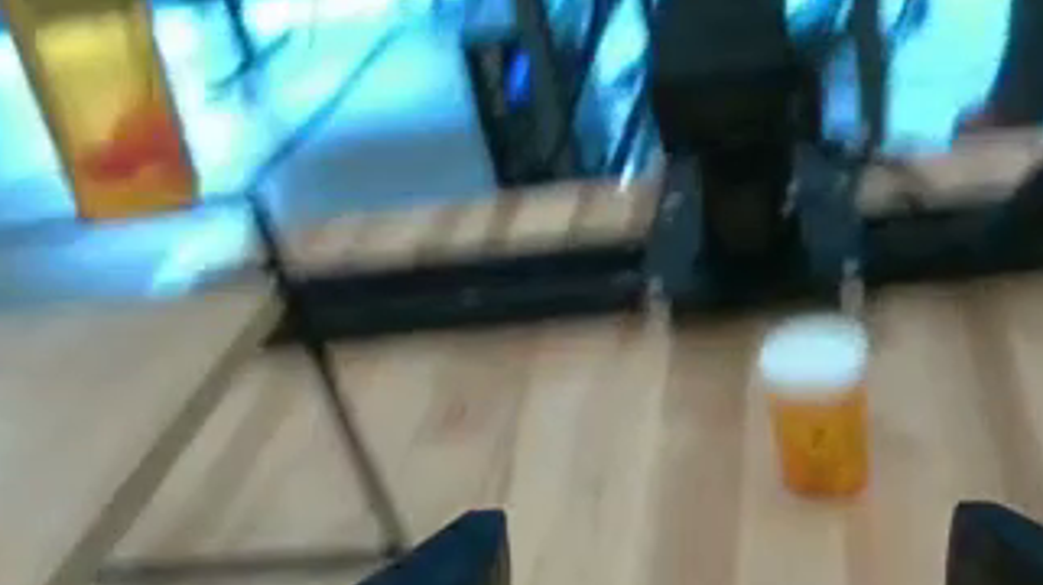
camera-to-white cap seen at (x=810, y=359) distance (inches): 17
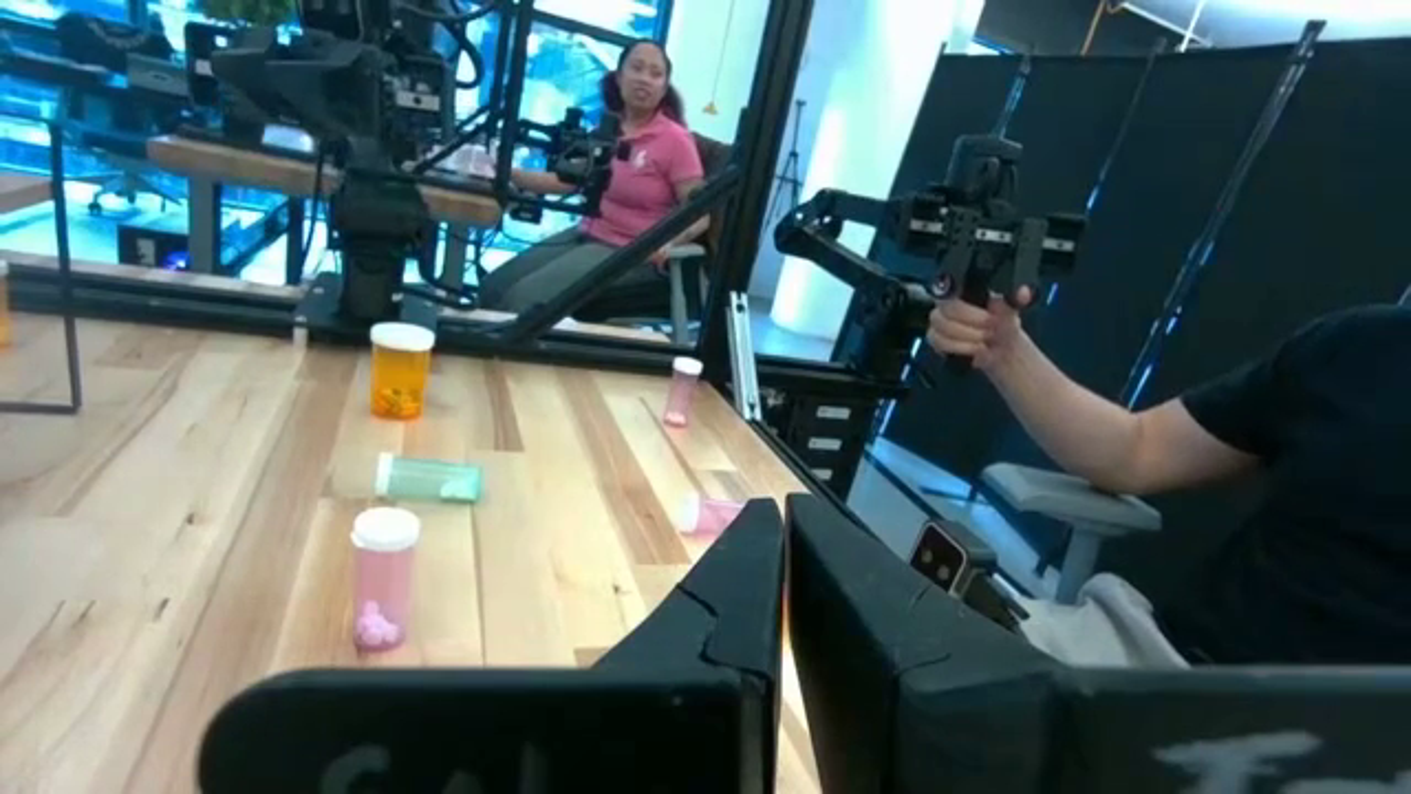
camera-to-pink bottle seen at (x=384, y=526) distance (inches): 12
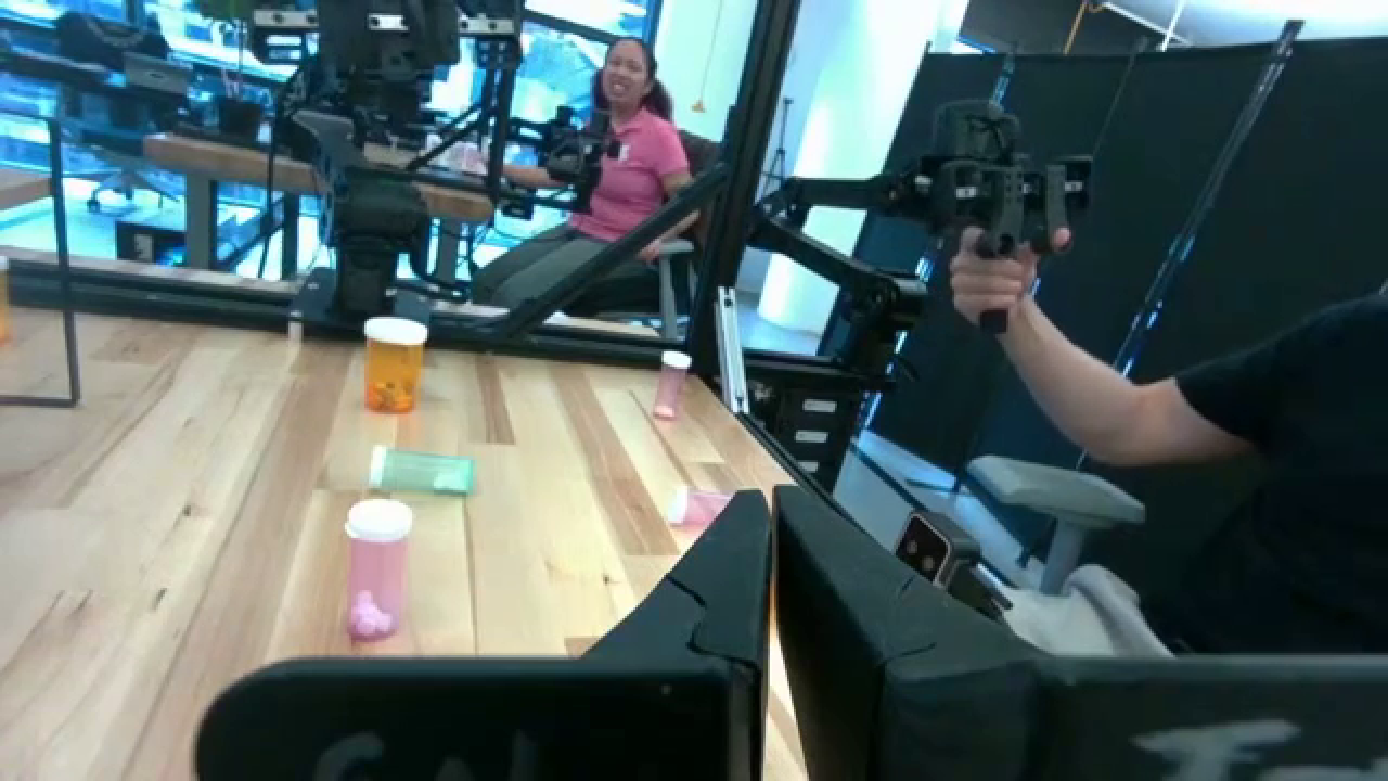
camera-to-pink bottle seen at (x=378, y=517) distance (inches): 12
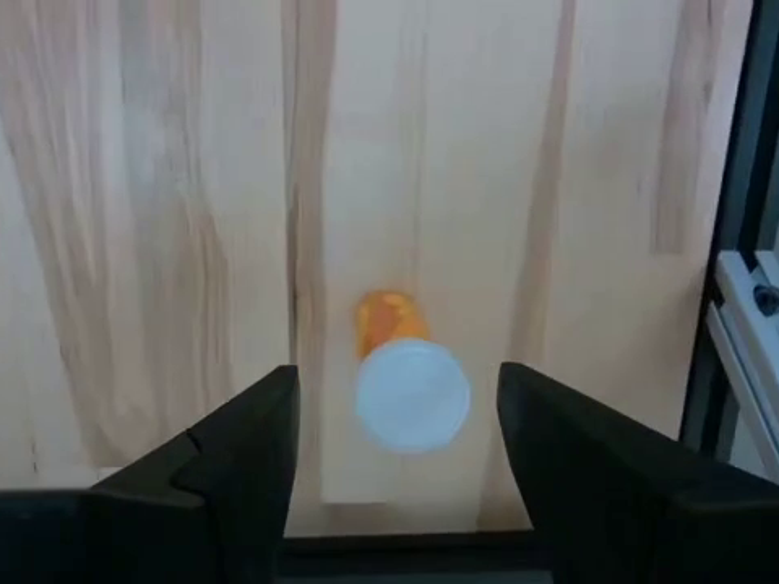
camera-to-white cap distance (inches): 5
